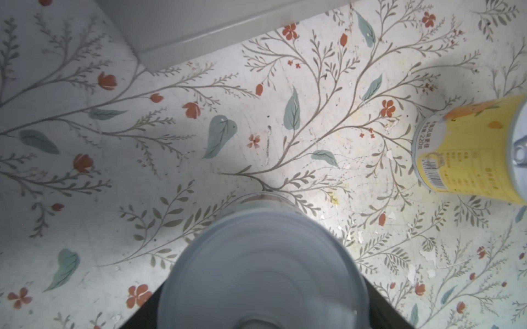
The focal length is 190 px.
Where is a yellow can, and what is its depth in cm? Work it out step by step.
Position in the image: (469, 145)
Edges: (469, 105), (469, 194)
Size in the image = 194 - 105 = 89 px
Physical size ≈ 6.5 cm
Distance from the camera = focal length * physical size / size in the image = 190 * 6.5 / 89 = 13.9 cm
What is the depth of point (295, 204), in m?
0.152
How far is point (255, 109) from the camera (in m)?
0.144
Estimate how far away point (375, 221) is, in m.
0.168
